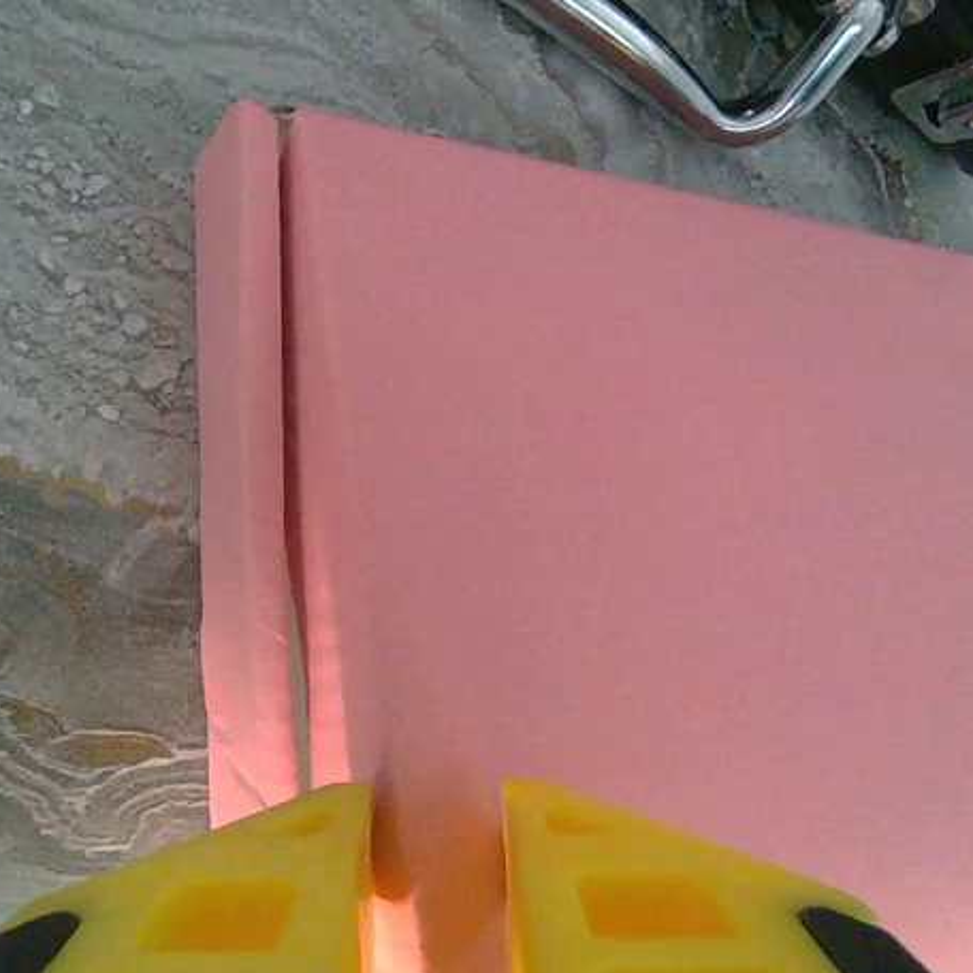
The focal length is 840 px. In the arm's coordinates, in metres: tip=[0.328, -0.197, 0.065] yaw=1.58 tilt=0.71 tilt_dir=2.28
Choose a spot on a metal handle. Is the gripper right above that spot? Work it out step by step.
Metal handle: pixel (630, 52)
Where the gripper would land: (431, 828)
Gap right in the picture ≈ 0.068 m
Gap up in the picture ≈ 0.121 m
Picture right, in the arm's axes = (cos(yaw), sin(yaw)) = (cos(1.58), sin(1.58)) = (-0.009, 1.000)
Picture up, in the arm's axes = (-sin(yaw), cos(yaw)) = (-1.000, -0.009)
Move = gap right × picture right + gap up × picture up = 0.068 × (-0.009, 1.000) + 0.121 × (-1.000, -0.009) = (-0.122, 0.067) m
Goal = tip + move = (0.328, -0.197) + (-0.122, 0.067) = (0.206, -0.130) m
Length of the move = √((-0.122)² + 0.067²) = 0.139 m
Lined up (within 0.02 m)? 0.139 ≥ 0.02, so no
